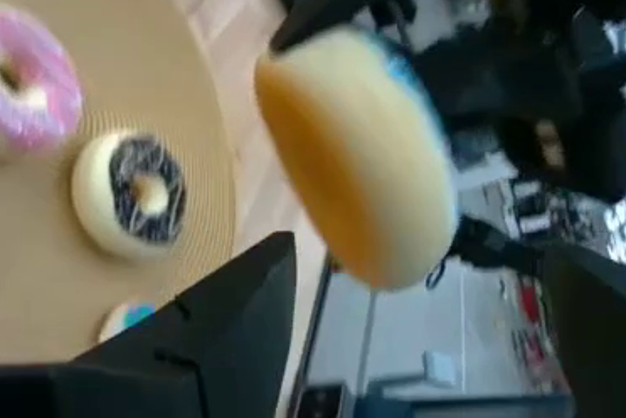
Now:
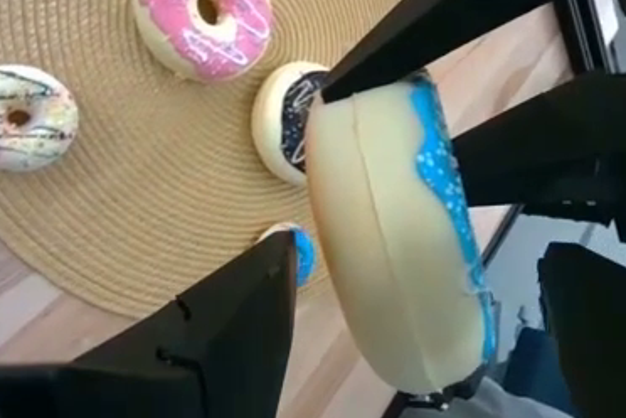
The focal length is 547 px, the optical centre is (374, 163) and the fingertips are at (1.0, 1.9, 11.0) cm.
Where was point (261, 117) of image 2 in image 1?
[86, 190]
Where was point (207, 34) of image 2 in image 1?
[16, 102]
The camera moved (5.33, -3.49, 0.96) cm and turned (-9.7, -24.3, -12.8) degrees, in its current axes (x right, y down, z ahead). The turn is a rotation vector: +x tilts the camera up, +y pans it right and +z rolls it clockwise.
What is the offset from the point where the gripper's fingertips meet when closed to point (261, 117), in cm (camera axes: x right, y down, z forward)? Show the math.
Same point in image 1: (86, 190)
Lens distortion: small
Corrected for the turn = (86, 190) rotated by (9.7, 24.3, 12.8) degrees = (349, 65)
Shift in x = 349 - 261 = 88 px
Pixels from centre = 349 - 374 = -25 px
Depth = (focal length × move right - pixels from centre × move ahead) / shift = (547 × 5.33 - (-25) × 0.96) / 88 = (2915.51 - (-24)) / 88 = 2939.51 / 88 = 33.4 cm
Right of the camera = (x - centre x) × depth / focal length = (261 - 374) × 33.4 / 547 = -6.9 cm
Down from the camera = (y - centre y) × depth / focal length = (117 - 163) × 33.4 / 547 = -2.8 cm
From the fingertips = (right, down, depth) - fingertips = (-6.9, -2.8, 33.4) - (1.0, 1.9, 11.0) = (-7.9, -4.7, 22.4) cm
Between the fingers? no
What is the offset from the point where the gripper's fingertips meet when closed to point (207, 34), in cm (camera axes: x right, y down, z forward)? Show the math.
Same point in image 1: (16, 102)
Lens distortion: small
Corrected for the turn = (16, 102) rotated by (9.7, 24.3, 12.8) degrees = (308, -24)
Shift in x = 308 - 207 = 101 px
Pixels from centre = 308 - 374 = -66 px
Depth = (focal length × move right - pixels from centre × move ahead) / shift = (547 × 5.33 - (-66) × 0.96) / 101 = (2915.51 - (-63.36)) / 101 = 2978.87 / 101 = 29.5 cm
Right of the camera = (x - centre x) × depth / focal length = (207 - 374) × 29.5 / 547 = -9.0 cm
Down from the camera = (y - centre y) × depth / focal length = (34 - 163) × 29.5 / 547 = -7.0 cm
From the fingertips = (right, down, depth) - fingertips = (-9.0, -7.0, 29.5) - (1.0, 1.9, 11.0) = (-10.0, -8.9, 18.5) cm
Between the fingers? no
